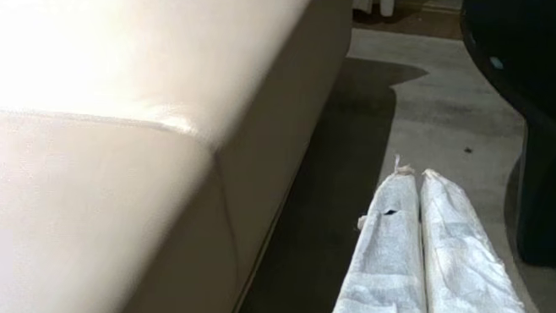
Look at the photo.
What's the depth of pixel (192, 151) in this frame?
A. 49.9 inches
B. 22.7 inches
B.
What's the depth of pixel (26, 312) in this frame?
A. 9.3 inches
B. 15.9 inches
B.
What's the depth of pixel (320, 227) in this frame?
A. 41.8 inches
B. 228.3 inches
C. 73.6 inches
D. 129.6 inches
A.
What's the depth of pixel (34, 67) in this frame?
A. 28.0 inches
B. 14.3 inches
A.
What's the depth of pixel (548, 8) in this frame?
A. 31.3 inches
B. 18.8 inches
A.
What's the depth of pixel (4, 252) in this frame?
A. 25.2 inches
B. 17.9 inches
B.
